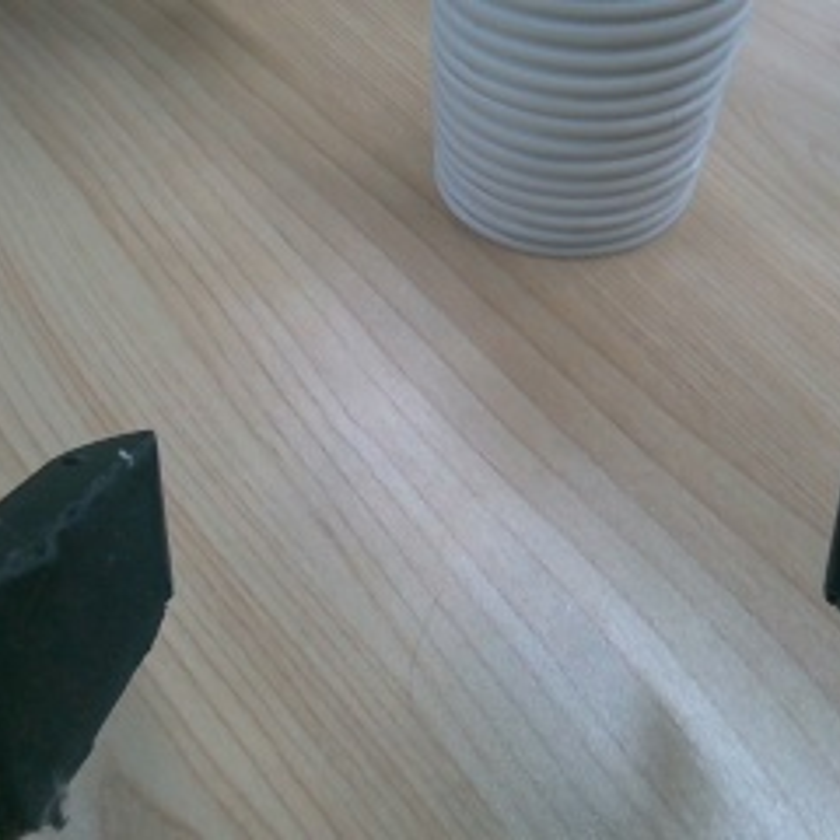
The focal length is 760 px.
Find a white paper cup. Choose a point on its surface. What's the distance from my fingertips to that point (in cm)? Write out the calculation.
Where the fingertips would meet: pixel (489, 463), depth ≈ 11.2 cm
White paper cup: pixel (575, 78), depth ≈ 15.4 cm
Forward = object depth - fingertip depth = 15.4 - 11.2 = 4.2 cm
Right of the fingertips ≈ 2.1 cm
Down from the fingertips ≈ -7.6 cm
Distance = √(forward² + right² + down²) = √(4.2² + 2.1² + (-7.6)²) = 8.9 cm
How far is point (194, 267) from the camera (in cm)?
19.9
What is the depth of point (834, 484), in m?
0.159
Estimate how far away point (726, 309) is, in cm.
18.6
